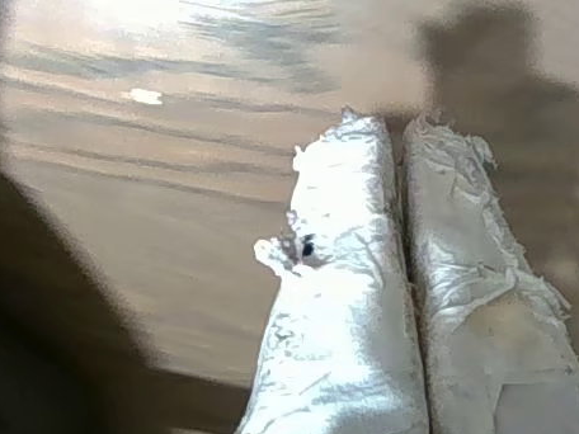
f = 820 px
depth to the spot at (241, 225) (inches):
23
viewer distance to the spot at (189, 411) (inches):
26
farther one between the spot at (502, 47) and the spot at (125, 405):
spot at (125, 405)
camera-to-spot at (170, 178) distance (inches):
23
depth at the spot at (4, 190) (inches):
23
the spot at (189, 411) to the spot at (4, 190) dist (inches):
9
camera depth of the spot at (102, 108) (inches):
22
